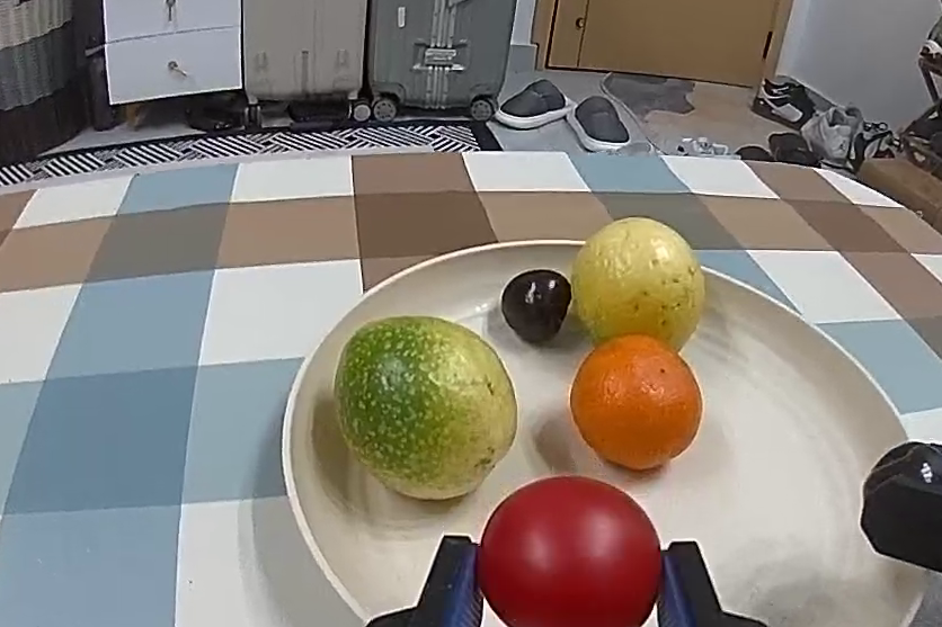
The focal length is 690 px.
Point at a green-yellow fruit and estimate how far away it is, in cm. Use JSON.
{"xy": [425, 405], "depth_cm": 20.0}
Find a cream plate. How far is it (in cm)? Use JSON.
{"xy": [802, 484], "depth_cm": 25.9}
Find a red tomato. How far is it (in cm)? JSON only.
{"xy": [570, 579], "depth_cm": 11.3}
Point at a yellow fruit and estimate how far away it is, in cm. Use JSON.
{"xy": [638, 281], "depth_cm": 26.8}
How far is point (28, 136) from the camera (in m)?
1.50
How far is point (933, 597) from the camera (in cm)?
22.9
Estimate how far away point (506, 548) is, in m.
0.12
